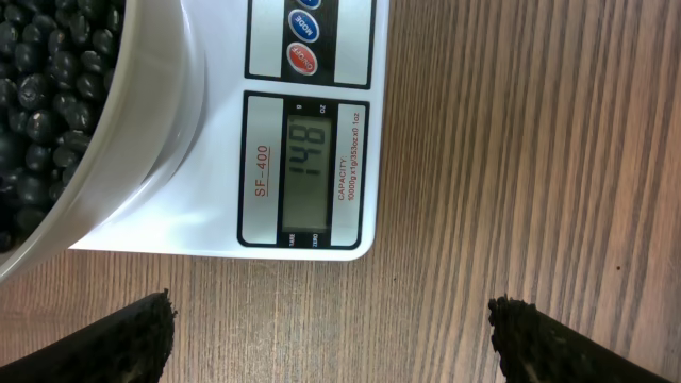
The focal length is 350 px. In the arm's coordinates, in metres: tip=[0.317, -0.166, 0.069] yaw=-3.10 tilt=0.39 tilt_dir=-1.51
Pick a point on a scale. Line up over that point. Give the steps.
Scale: pixel (309, 64)
Going straight down, the gripper lands at: (341, 256)
Error right in the picture ≈ -0.014 m
Error up in the picture ≈ 0.086 m
Picture right, in the arm's axes = (cos(yaw), sin(yaw)) = (cos(-3.10), sin(-3.10)) = (-0.999, -0.042)
Picture up, in the arm's axes = (-sin(yaw), cos(yaw)) = (0.042, -0.999)
Move = error right × picture right + error up × picture up = -0.014 × (-0.999, -0.042) + 0.086 × (0.042, -0.999) = (0.018, -0.085) m
New position = tip + move = (0.317, -0.166) + (0.018, -0.085) = (0.335, -0.251) m
Distance to move = √(0.018² + (-0.085)²) = 0.087 m
Lined up before moving (within 0.02 m)? 0.087 ≥ 0.02, so no
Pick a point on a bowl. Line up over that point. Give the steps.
Bowl: pixel (138, 160)
Going straight down, the gripper lands at: (341, 256)
Error right in the picture ≈ -0.053 m
Error up in the picture ≈ 0.042 m
Picture right, in the arm's axes = (cos(yaw), sin(yaw)) = (cos(-3.10), sin(-3.10)) = (-0.999, -0.042)
Picture up, in the arm's axes = (-sin(yaw), cos(yaw)) = (0.042, -0.999)
Move = error right × picture right + error up × picture up = -0.053 × (-0.999, -0.042) + 0.042 × (0.042, -0.999) = (0.055, -0.040) m
New position = tip + move = (0.317, -0.166) + (0.055, -0.040) = (0.372, -0.206) m
Distance to move = √(0.055² + (-0.040)²) = 0.068 m
Lined up before moving (within 0.02 m)? 0.068 ≥ 0.02, so no
